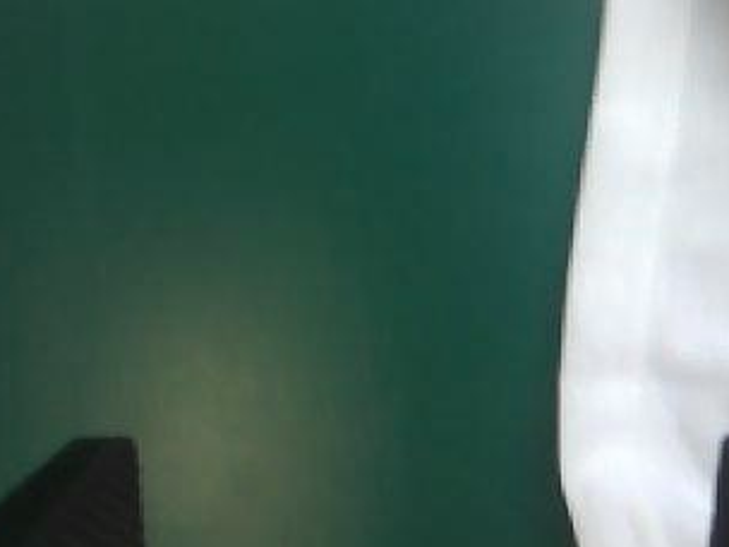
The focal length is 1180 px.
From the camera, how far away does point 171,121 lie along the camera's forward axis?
32.7 cm

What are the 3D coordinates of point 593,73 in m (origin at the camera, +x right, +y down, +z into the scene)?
(0.058, -0.051, 0.296)

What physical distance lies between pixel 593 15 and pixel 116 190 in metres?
0.138

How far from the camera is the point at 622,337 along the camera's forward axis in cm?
29.4

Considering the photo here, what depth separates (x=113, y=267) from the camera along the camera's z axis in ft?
1.089

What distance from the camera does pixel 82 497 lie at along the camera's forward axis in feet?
0.342

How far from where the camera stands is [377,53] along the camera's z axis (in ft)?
1.020

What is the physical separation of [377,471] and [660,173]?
0.347 feet

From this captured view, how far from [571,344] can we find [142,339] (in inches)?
4.61

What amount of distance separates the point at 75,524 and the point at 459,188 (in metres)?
0.214

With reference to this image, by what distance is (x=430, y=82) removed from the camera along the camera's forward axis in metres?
0.307

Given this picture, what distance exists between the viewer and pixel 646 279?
29.2 centimetres

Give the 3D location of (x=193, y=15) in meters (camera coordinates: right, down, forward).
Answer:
(-0.047, -0.071, 0.325)

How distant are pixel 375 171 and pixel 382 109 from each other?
0.65 inches

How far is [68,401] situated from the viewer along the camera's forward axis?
33.5 cm

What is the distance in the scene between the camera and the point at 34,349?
13.31 inches

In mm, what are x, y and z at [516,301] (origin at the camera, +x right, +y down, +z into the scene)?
(39, 7, 303)

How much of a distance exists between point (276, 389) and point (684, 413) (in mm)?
106
